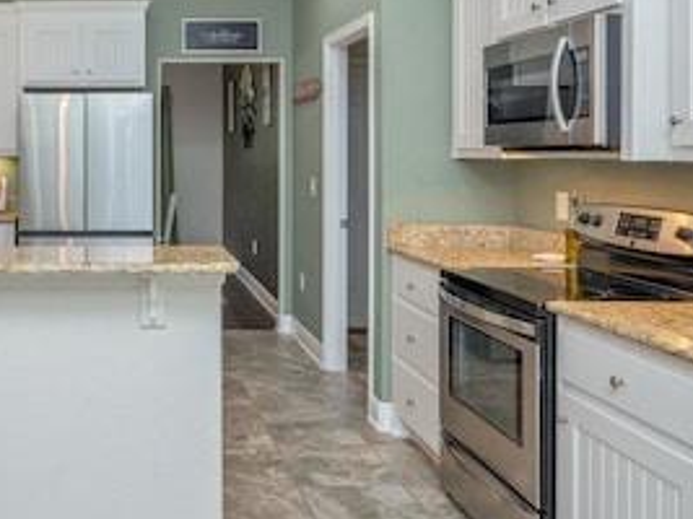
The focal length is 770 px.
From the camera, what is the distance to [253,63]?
605 cm

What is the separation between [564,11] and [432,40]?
1.14 meters

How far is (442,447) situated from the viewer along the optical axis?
11.0 ft

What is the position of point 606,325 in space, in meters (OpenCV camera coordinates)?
(0.64, 0.16, 2.29)

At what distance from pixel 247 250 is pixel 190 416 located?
214 inches

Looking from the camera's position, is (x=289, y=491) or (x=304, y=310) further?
(x=304, y=310)

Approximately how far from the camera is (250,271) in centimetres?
754

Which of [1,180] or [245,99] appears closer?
[1,180]

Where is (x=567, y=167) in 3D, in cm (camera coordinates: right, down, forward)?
(88, -41, 357)

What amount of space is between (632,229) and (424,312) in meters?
0.92

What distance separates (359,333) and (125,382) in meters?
3.95

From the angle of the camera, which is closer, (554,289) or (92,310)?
(92,310)

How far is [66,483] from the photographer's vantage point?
2.14 metres

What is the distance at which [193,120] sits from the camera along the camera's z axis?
27.1ft

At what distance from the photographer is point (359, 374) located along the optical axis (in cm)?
494

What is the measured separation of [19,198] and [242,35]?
6.63ft

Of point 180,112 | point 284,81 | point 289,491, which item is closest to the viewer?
point 289,491

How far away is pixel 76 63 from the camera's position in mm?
4862

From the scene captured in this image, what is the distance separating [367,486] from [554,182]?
1519 mm

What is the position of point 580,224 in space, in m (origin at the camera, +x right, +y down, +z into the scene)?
(0.83, -0.15, 3.23)

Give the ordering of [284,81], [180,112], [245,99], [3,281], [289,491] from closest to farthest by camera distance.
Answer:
[3,281], [289,491], [284,81], [245,99], [180,112]

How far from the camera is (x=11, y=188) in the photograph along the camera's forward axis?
519 cm

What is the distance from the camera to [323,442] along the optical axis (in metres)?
3.81
